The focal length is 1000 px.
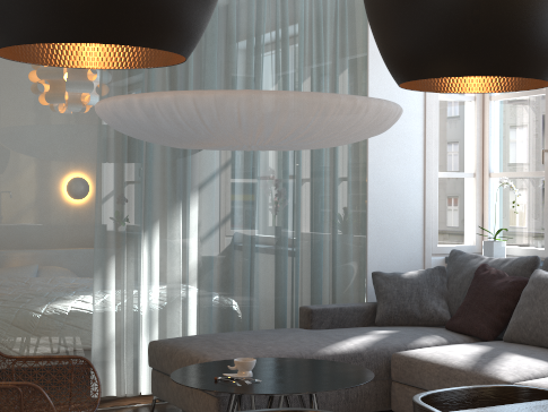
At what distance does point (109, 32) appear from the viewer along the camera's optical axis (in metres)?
1.33

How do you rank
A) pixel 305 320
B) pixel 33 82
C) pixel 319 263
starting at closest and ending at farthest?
pixel 33 82
pixel 305 320
pixel 319 263

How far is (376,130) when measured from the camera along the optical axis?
4.64 meters

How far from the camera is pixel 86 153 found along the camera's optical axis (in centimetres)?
567

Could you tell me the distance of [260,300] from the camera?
616cm

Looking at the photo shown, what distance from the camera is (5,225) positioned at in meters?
5.48

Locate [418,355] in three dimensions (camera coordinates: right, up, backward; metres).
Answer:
(0.73, -0.76, -5.04)

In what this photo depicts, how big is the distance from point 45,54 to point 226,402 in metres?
3.44

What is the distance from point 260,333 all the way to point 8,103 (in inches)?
73.6

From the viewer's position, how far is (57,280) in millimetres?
5608

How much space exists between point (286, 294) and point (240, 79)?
136cm

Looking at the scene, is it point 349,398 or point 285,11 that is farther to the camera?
point 285,11

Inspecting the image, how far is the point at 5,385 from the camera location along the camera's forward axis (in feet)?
13.6

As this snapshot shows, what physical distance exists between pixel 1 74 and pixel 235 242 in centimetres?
167

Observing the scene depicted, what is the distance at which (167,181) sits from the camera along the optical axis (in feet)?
19.3

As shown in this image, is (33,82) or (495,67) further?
(33,82)

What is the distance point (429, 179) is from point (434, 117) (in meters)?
0.42

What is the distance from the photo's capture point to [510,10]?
160cm

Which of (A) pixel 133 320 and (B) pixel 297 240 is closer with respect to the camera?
(A) pixel 133 320

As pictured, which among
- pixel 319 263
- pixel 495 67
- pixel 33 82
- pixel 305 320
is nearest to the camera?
pixel 495 67

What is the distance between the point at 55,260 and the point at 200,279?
871 millimetres

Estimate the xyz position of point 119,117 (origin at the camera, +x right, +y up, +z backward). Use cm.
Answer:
(-68, 39, -447)

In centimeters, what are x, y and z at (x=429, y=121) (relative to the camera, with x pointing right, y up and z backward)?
(105, 57, -670)
